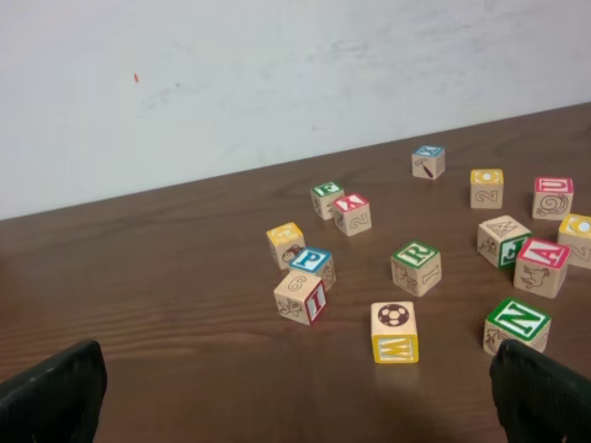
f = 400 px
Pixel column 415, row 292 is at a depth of 32.9 cm.
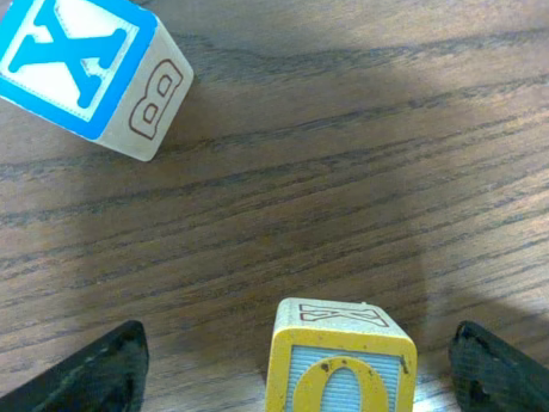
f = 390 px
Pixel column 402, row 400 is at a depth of 7.9 cm.
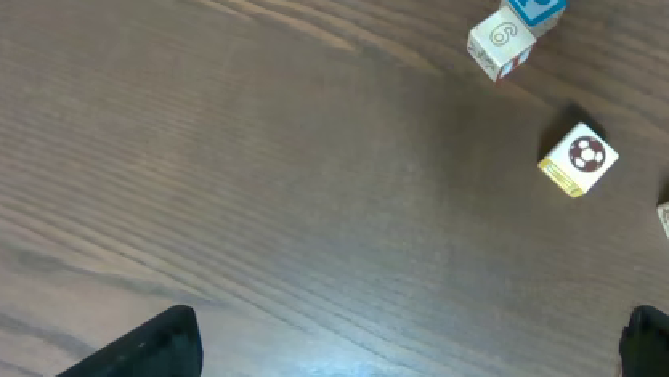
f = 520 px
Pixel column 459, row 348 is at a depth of 31.3 cm.
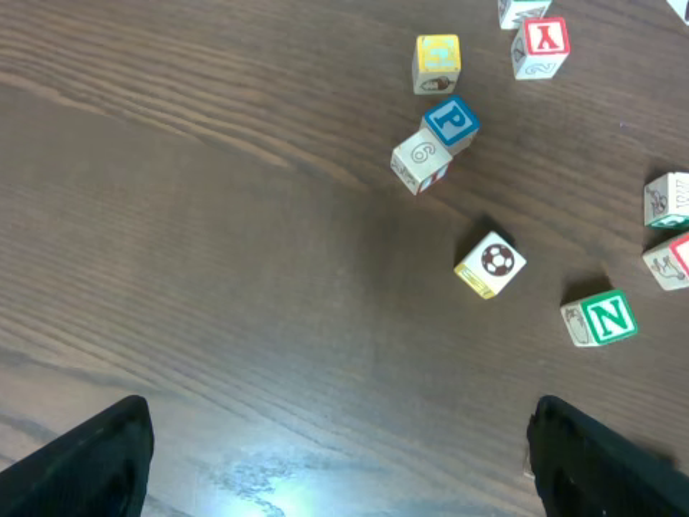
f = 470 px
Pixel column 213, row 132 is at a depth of 36.2 cm.
